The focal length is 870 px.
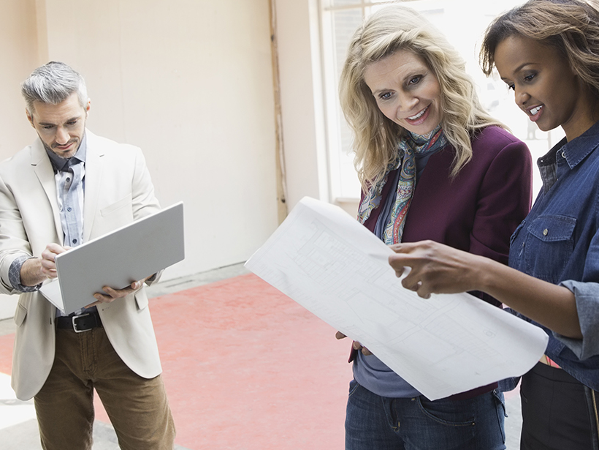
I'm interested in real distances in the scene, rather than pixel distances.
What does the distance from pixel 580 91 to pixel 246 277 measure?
6.93 metres

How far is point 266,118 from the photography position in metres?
9.20

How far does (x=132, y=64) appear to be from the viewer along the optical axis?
7.79m

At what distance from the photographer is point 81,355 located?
240 centimetres

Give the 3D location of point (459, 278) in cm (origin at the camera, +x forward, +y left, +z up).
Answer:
(121, -22, -7)

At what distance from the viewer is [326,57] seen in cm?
903

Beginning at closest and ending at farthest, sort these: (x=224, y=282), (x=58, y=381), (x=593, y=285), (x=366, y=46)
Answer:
(x=593, y=285) < (x=366, y=46) < (x=58, y=381) < (x=224, y=282)

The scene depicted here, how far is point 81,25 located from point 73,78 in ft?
17.0

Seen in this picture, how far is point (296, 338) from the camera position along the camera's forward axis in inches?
235

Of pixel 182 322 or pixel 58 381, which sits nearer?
pixel 58 381

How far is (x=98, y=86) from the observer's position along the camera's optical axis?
24.7 ft

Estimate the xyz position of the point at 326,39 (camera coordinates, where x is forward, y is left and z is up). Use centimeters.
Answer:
(899, -27, 191)

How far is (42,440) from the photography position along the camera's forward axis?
2.43m

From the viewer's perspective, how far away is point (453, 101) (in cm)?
170

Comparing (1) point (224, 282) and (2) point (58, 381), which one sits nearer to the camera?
(2) point (58, 381)

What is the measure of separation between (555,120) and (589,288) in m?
0.33

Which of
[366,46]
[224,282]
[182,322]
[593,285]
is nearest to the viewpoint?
[593,285]

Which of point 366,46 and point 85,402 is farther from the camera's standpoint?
point 85,402

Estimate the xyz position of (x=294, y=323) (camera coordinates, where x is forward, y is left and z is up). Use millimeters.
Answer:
(6367, 37, -717)

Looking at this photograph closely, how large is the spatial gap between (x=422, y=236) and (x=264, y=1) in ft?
25.4

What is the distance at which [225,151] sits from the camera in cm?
876

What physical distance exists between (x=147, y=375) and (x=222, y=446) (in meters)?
1.78

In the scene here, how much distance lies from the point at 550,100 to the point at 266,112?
790 cm
